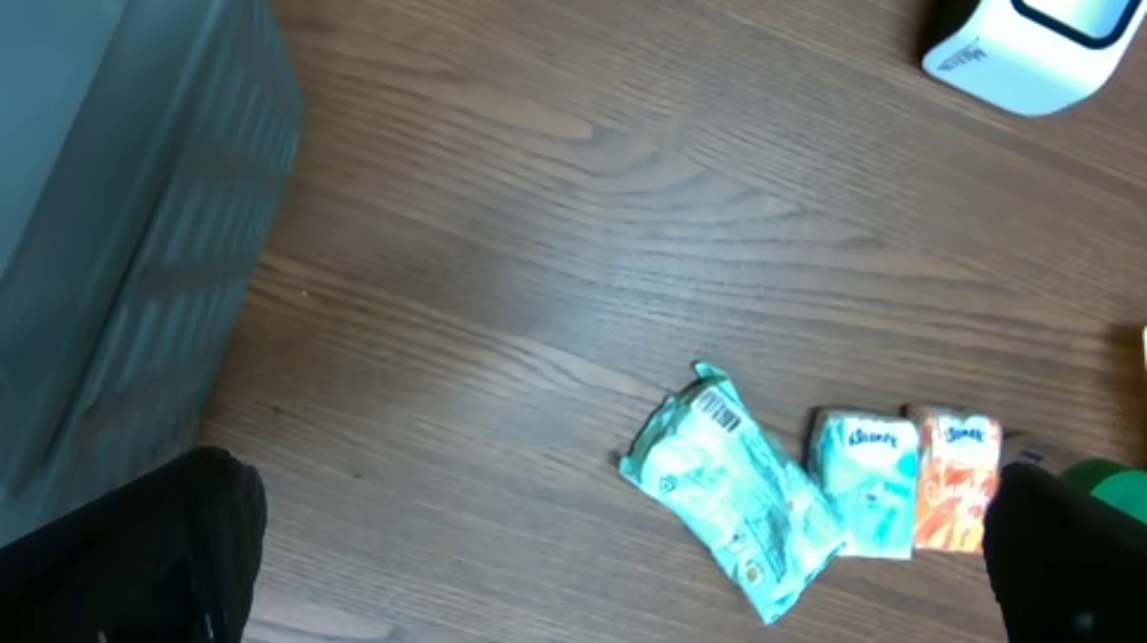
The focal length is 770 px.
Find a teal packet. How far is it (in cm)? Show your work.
Location: (705, 462)
Edges: (660, 410), (818, 573)
Size in the image = √((818 − 660)² + (573 − 410)²) = 227 px
Physical size ≈ 11.6 cm
Depth = focal length × physical size ÷ size in the image = 770 × 11.6 ÷ 227 = 39.3 cm
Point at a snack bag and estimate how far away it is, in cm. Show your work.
Location: (864, 445)
Edges: (858, 554), (867, 415)
Size in the image = √((867 − 858)² + (554 − 415)²) = 139 px
Physical size ≈ 7.5 cm
Depth = focal length × physical size ÷ size in the image = 770 × 7.5 ÷ 139 = 41.5 cm
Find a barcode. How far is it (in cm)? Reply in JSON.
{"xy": [713, 403], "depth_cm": 41.1}
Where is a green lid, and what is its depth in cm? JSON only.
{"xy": [1117, 483], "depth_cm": 38.5}
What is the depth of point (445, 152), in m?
0.413
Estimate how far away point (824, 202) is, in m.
0.452
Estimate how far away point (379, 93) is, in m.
0.408
